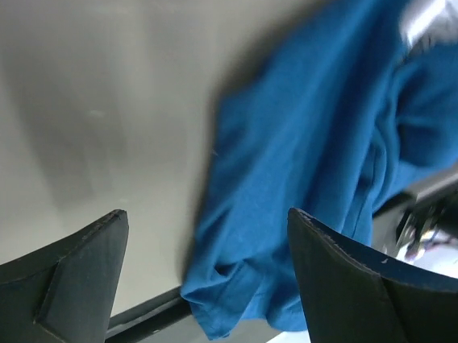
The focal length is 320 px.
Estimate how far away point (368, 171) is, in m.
0.27
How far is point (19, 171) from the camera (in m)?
0.14
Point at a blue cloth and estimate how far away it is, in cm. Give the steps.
Pixel: (346, 118)
Endpoints: (187, 300), (406, 55)
Span in the image = √((406 - 187)² + (300 - 55)²) = 329 px
Actual span ≈ 23.7 cm
Depth = focal length · actual span / span in the image = 320 · 23.7 / 329 = 23.1 cm
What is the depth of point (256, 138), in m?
0.19
